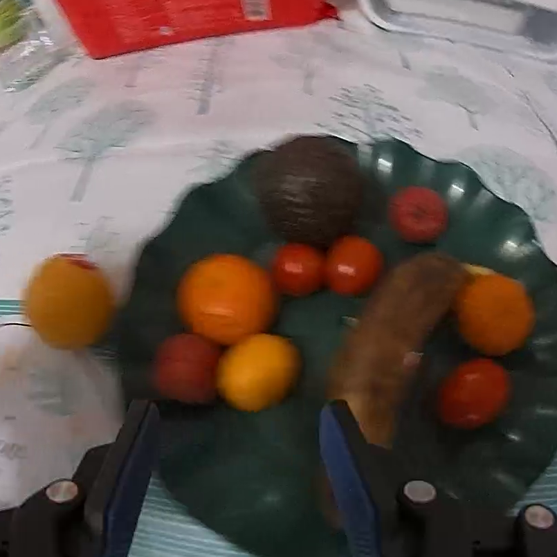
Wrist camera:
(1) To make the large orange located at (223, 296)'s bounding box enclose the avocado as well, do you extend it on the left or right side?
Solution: Right
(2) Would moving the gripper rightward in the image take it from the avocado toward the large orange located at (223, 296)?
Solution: No
